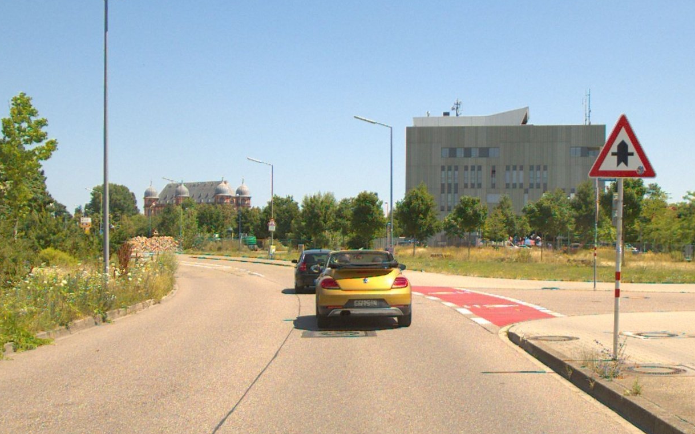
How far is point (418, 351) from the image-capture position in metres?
13.0

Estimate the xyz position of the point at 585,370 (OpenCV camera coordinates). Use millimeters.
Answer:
(2729, 1682, 10436)

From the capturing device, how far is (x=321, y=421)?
7909mm

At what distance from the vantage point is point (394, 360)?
12210 millimetres

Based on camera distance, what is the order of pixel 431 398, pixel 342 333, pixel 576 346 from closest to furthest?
pixel 431 398
pixel 576 346
pixel 342 333

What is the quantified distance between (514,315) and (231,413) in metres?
11.9

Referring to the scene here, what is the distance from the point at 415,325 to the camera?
55.6 feet

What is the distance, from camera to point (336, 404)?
28.7 ft

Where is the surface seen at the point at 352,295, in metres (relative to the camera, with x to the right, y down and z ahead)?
(0.10, 1.33, 16.34)

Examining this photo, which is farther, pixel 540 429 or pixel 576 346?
pixel 576 346

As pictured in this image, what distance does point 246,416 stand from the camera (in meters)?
8.12

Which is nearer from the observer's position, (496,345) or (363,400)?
(363,400)

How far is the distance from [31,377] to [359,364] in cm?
394

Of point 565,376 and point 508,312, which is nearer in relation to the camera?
point 565,376

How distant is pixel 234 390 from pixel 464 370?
9.74 ft

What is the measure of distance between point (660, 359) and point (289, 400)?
4.66 metres

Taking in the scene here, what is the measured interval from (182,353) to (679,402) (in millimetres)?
7451

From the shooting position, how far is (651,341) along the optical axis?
12.8 metres

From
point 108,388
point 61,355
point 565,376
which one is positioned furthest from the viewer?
point 61,355

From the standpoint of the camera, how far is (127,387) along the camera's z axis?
9935 mm

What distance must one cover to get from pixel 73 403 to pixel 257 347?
16.6ft

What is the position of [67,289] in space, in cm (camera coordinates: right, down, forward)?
(-550, 136, 1826)

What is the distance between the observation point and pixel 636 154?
435 inches
